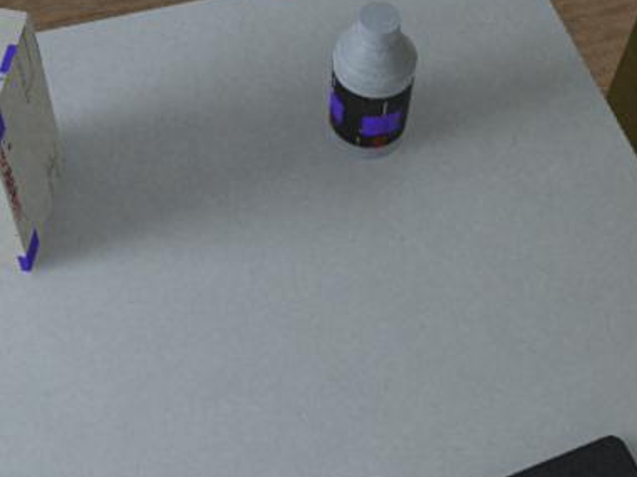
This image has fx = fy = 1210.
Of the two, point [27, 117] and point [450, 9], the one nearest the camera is point [27, 117].
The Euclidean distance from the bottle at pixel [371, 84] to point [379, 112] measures 33 millimetres.
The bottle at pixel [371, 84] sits 872 millimetres from the camera.
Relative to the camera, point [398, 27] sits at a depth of 851 millimetres.
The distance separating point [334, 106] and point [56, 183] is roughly 215 millimetres.
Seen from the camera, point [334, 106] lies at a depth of 920 millimetres.
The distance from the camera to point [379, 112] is 898 millimetres.
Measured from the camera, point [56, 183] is 919 millimetres away.
